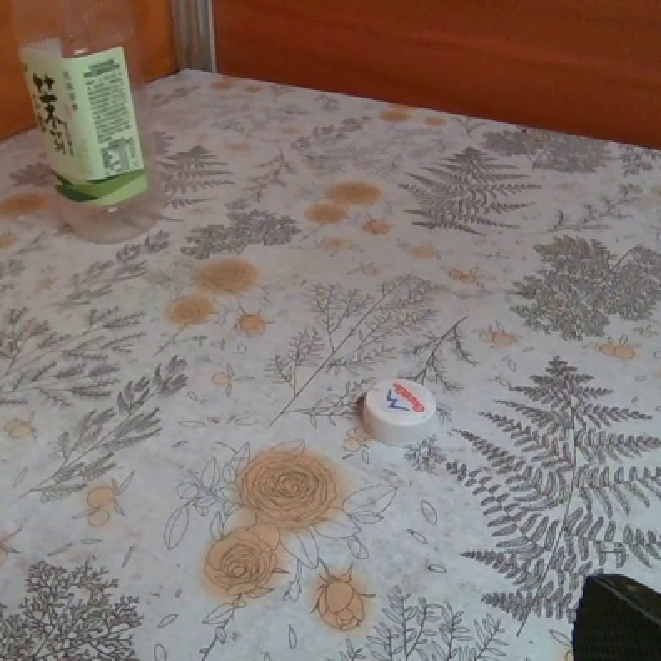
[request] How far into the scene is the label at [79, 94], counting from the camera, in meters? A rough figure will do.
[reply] 0.37 meters.
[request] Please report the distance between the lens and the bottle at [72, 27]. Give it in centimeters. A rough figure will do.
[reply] 36 centimeters.
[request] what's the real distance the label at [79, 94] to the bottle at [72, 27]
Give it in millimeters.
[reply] 34 millimeters.
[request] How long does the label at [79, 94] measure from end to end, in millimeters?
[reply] 86 millimeters.
